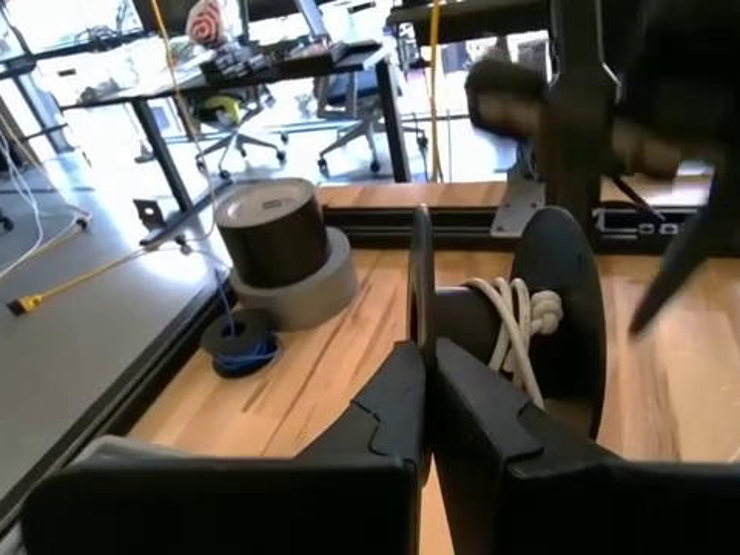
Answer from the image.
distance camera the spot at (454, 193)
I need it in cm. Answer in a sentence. In camera coordinates, the spot at (454, 193) has a depth of 68.0 centimetres.
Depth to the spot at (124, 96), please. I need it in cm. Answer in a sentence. In camera coordinates, the spot at (124, 96) has a depth of 221.2 centimetres.
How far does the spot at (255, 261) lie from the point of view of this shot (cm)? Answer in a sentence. The camera depth at the spot at (255, 261) is 49.5 centimetres.
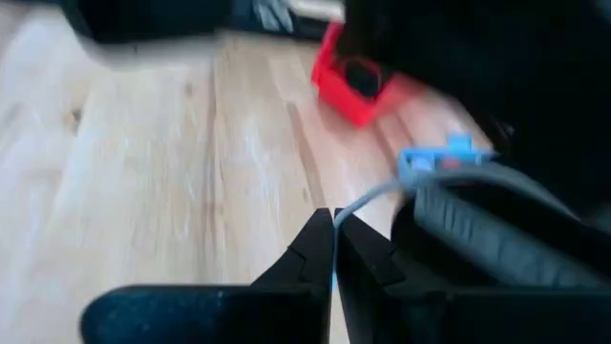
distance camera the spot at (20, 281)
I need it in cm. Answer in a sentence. In camera coordinates, the spot at (20, 281) has a depth of 20.0 centimetres.
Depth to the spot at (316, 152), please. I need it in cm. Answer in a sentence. In camera coordinates, the spot at (316, 152) has a depth of 35.1 centimetres.
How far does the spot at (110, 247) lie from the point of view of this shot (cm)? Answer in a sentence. The camera depth at the spot at (110, 247) is 22.7 centimetres.
